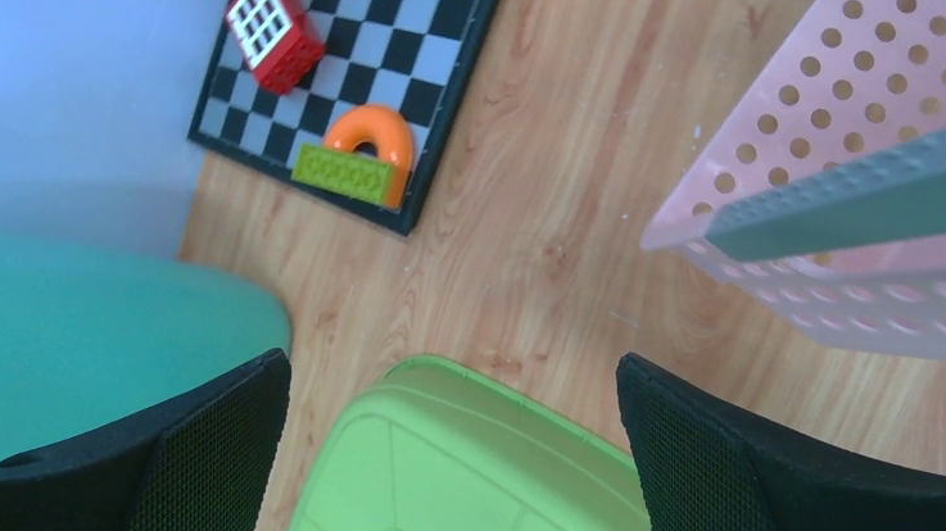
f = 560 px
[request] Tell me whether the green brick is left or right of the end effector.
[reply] left
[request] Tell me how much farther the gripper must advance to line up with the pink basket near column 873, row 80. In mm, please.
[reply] 127
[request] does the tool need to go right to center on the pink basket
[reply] yes
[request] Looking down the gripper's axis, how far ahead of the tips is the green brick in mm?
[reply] 273
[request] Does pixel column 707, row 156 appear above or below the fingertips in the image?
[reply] above
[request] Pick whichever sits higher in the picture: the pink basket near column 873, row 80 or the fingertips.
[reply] the pink basket near column 873, row 80
